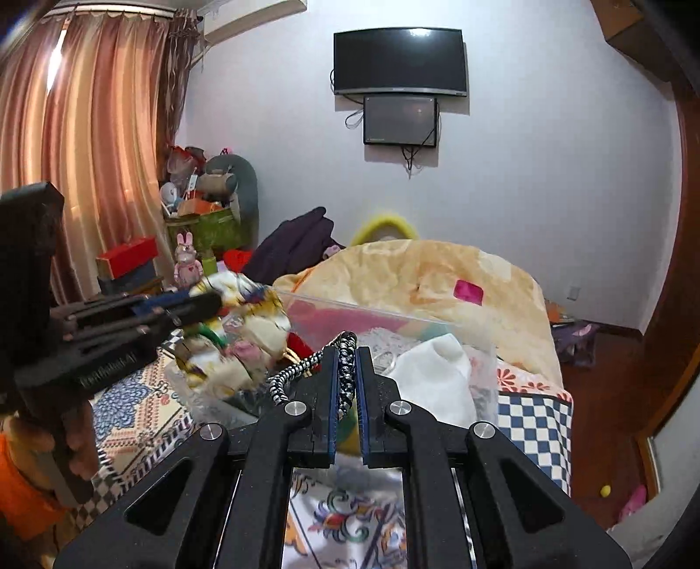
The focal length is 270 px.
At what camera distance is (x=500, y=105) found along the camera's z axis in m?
1.014

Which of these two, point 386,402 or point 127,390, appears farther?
point 127,390

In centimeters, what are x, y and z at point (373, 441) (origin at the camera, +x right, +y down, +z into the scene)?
(0.9, 4.2, 6.7)

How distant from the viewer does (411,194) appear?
1.433 meters

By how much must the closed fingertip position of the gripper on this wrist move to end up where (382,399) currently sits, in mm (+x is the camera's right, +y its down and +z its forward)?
(12, 0, -45)

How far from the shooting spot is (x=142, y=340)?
108 millimetres

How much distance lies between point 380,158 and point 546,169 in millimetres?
976

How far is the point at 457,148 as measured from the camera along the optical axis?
4.010ft

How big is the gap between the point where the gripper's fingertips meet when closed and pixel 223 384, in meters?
0.080

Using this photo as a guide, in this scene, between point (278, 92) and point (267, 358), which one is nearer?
point (267, 358)

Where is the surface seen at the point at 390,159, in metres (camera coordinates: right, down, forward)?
(0.271, -0.734, 1.382)

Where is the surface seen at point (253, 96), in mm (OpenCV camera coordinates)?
(-598, -1315, 1422)

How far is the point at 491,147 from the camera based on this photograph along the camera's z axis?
114.8 cm

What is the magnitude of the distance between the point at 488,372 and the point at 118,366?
9.90 inches

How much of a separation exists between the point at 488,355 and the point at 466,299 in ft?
1.587

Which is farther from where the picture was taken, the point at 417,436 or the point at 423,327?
the point at 423,327

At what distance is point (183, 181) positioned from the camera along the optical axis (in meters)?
1.605

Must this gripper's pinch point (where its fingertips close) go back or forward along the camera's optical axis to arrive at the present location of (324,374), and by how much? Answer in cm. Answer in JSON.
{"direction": "back", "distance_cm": 3.1}

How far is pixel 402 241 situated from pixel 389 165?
78.1 cm

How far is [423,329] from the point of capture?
26.0 centimetres

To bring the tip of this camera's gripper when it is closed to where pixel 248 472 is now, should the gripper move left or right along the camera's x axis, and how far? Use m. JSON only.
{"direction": "left", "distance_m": 0.024}

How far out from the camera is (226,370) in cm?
15.1

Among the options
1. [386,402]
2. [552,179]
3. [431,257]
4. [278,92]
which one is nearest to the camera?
[386,402]

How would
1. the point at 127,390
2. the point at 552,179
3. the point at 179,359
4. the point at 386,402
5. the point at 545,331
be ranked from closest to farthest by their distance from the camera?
1. the point at 386,402
2. the point at 179,359
3. the point at 127,390
4. the point at 545,331
5. the point at 552,179

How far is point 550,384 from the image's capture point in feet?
0.833

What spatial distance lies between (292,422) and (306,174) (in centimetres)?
170.7

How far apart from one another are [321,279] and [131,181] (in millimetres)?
1598
